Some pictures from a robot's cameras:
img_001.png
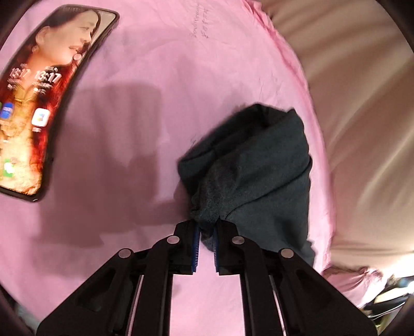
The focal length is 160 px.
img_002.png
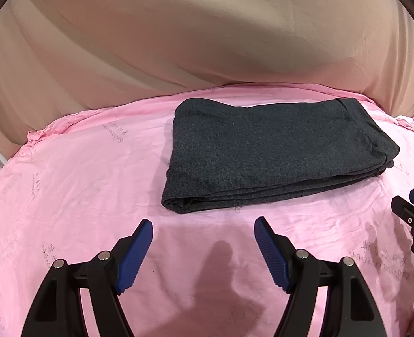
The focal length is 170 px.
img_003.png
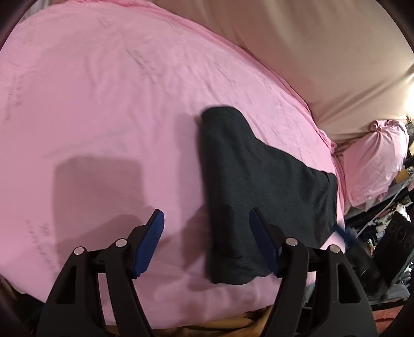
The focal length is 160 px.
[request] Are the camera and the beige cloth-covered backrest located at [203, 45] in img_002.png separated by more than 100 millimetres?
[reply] Yes
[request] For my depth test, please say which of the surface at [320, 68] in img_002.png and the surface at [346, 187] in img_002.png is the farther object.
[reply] Comparing how far the surface at [320, 68] in img_002.png and the surface at [346, 187] in img_002.png are from the camera, the farther is the surface at [320, 68] in img_002.png.
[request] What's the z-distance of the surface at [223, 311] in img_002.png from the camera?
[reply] The camera depth at the surface at [223, 311] in img_002.png is 92 millimetres.
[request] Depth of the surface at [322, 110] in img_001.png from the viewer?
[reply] Relative to the camera, the surface at [322, 110] in img_001.png sits at a depth of 375 millimetres.
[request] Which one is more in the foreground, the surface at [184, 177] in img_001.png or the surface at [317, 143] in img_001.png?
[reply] Of the surface at [184, 177] in img_001.png and the surface at [317, 143] in img_001.png, the one in front from the camera's view is the surface at [184, 177] in img_001.png.
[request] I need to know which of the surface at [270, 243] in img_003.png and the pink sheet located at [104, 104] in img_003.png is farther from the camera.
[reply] Looking at the surface at [270, 243] in img_003.png and the pink sheet located at [104, 104] in img_003.png, the one further back is the pink sheet located at [104, 104] in img_003.png.
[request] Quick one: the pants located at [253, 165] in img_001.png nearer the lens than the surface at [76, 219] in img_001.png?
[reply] No
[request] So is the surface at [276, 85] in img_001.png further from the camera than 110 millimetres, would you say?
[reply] Yes
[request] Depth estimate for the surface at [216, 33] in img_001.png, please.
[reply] Measured from the camera, the surface at [216, 33] in img_001.png is 162 millimetres away.
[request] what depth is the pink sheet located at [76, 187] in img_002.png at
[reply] The range from the camera to the pink sheet located at [76, 187] in img_002.png is 201 millimetres.
